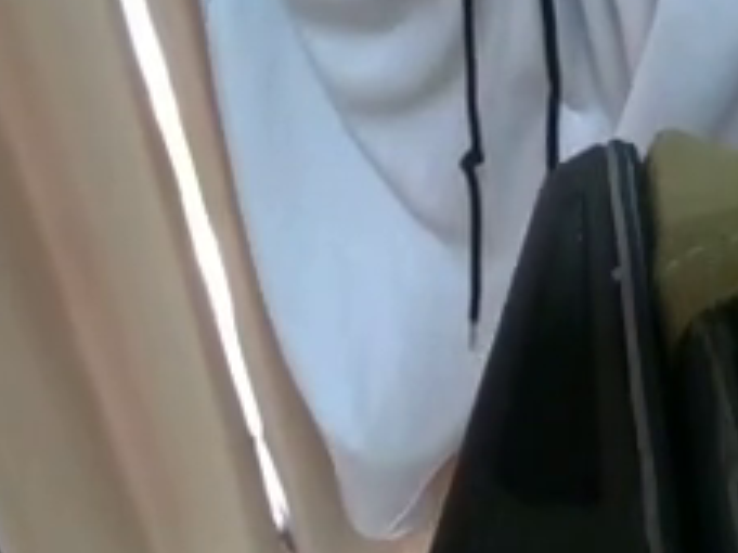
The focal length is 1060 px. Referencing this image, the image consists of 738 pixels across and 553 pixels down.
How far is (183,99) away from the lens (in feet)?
2.537

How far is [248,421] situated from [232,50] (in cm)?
42.8

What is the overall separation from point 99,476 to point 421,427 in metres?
0.501

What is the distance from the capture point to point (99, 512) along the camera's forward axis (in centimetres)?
106.1

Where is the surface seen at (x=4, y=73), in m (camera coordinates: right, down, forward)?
(-0.254, -0.147, 0.809)

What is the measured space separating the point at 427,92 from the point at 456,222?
7.1 centimetres

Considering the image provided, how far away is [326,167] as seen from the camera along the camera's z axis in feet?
2.039

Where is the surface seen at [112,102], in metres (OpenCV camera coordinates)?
(-0.175, -0.124, 0.786)

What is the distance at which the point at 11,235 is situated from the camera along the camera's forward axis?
34.97 inches

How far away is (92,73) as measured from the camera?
2.550ft

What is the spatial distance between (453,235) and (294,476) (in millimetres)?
482

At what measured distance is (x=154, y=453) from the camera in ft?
3.346

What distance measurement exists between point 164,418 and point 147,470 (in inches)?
3.28

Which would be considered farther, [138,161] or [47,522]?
[47,522]

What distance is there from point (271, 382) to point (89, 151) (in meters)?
0.238

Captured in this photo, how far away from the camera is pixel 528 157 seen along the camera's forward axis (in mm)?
497

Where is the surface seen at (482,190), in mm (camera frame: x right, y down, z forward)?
(58, -43, 519)

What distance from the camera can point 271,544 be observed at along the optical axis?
1050mm

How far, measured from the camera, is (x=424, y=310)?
59.8 cm
